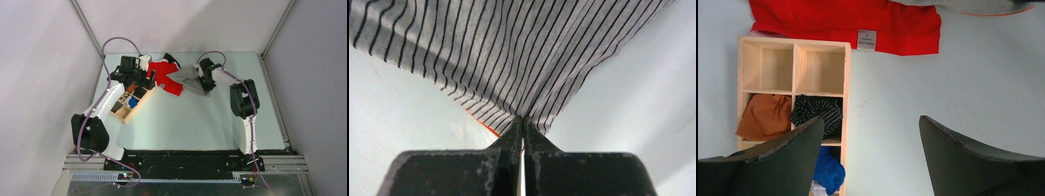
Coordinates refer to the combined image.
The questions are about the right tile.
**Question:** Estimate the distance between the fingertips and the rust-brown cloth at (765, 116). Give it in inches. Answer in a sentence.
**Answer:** From the fingertips, the distance to the rust-brown cloth at (765, 116) comes to 7.6 inches.

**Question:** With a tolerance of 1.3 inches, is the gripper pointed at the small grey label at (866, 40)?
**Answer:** no

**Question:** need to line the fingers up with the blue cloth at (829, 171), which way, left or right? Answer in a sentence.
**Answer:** For alignment with the blue cloth at (829, 171), the direction of travel is left.

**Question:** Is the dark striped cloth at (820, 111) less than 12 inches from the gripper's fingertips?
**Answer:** yes

